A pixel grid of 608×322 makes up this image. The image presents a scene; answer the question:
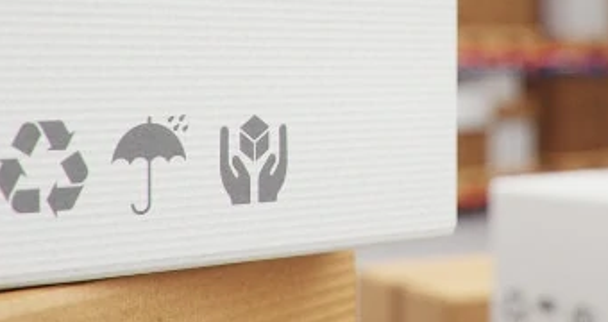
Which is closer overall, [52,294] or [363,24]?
[52,294]

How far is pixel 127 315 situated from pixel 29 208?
0.13 m

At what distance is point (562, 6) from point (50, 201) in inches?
263

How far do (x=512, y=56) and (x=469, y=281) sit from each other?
4.55 meters

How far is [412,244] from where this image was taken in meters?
5.82

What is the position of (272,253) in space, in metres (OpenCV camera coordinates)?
(-0.03, 0.08, 1.18)

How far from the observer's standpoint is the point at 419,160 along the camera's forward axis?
1294 mm

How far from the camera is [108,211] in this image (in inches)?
42.4

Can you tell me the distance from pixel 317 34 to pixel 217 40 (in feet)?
0.37

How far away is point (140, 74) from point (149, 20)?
46 mm

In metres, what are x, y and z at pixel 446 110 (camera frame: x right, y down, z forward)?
(0.15, -0.05, 1.32)

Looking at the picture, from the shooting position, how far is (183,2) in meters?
1.11

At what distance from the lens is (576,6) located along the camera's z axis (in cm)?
748

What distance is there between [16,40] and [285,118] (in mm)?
271

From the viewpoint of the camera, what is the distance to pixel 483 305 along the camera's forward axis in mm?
2464

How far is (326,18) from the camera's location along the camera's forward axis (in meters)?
1.21

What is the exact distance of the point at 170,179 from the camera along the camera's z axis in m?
1.11

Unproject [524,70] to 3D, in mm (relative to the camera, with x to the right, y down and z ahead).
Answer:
(1391, -568, 8003)

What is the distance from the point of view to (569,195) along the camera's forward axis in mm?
2083
